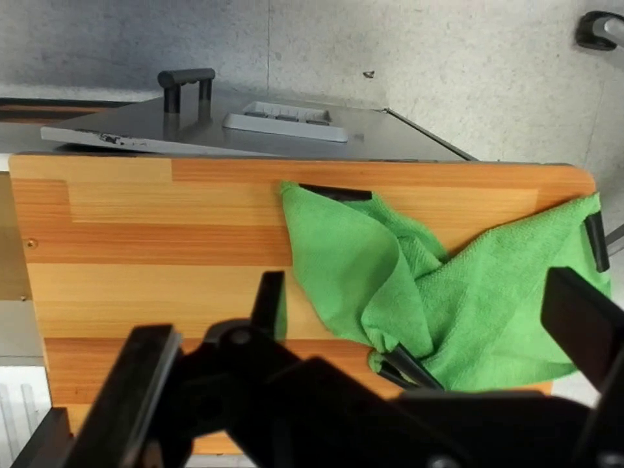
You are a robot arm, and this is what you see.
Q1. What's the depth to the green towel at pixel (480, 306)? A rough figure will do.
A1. 34 centimeters

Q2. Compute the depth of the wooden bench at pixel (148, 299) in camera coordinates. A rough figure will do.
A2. 35 centimeters

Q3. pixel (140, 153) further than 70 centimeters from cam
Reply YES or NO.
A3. NO

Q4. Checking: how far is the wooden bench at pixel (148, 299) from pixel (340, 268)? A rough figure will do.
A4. 14 centimeters

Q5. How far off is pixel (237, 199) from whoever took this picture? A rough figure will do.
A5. 33 centimeters

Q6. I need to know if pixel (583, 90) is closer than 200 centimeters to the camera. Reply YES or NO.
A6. YES

